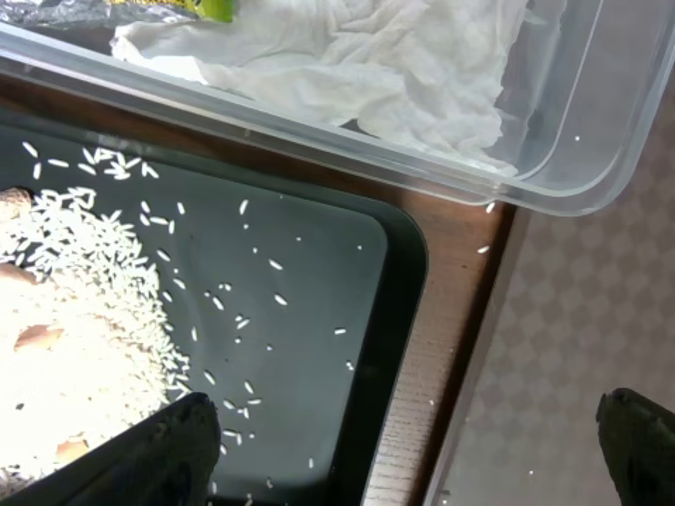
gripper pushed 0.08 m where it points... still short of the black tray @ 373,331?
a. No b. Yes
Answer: b
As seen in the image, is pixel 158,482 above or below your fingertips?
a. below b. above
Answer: a
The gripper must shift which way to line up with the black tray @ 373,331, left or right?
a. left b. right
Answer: a
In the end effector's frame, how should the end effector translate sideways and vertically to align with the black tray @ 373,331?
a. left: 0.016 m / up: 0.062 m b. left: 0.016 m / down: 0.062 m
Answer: b
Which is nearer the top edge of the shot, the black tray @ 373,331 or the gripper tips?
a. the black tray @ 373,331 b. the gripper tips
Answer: a
